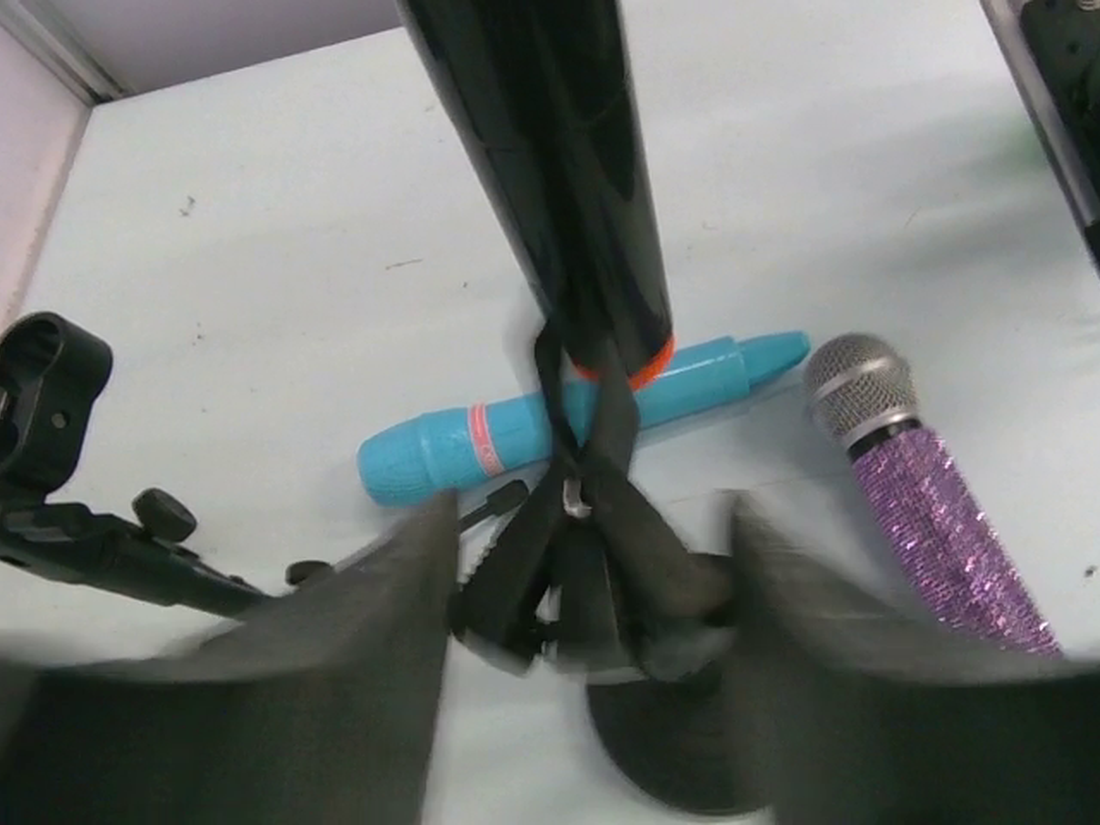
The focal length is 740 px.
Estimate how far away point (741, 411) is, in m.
0.384
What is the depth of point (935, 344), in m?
0.377
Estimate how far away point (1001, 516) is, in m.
0.334
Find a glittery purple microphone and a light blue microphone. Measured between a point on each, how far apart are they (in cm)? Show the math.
Glittery purple microphone: at (858, 373), depth ≈ 33.3 cm
Light blue microphone: at (444, 451), depth ≈ 36.8 cm
Difference across the image ≈ 19.7 cm
Depth difference = 36.8 − 33.3 = 3.5 cm
Straight-line distance = √(difference across the image² + depth difference²) = √(19.7² + 3.5²) = 20.0 cm
